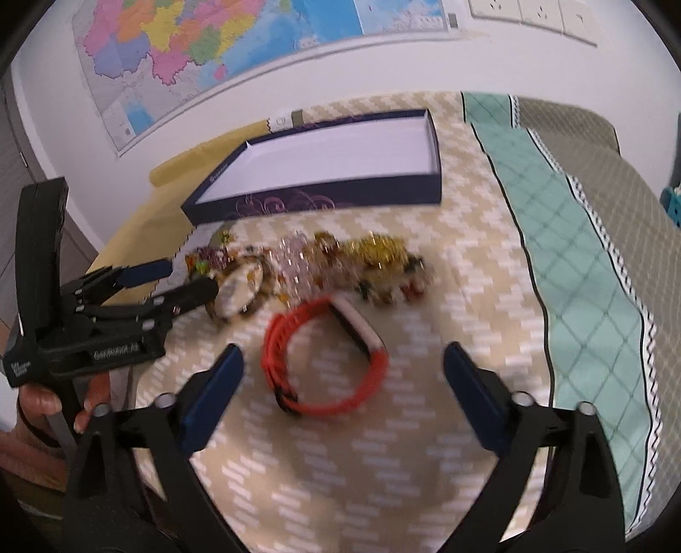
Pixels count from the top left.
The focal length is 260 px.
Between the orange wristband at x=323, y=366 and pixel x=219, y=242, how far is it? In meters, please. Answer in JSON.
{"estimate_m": 0.183}
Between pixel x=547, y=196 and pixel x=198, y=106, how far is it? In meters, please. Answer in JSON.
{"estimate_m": 0.622}
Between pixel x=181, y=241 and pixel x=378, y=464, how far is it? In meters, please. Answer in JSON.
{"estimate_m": 0.312}
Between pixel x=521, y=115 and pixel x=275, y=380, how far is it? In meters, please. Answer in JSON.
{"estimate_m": 0.479}
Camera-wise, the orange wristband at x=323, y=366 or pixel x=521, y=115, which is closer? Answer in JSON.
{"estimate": "orange wristband at x=323, y=366"}
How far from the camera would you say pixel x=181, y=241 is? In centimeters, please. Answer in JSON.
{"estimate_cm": 28.0}
